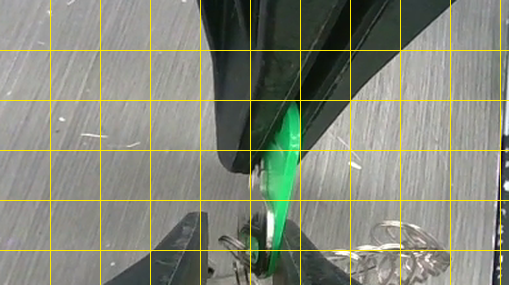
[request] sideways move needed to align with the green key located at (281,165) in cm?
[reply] right by 1 centimetre
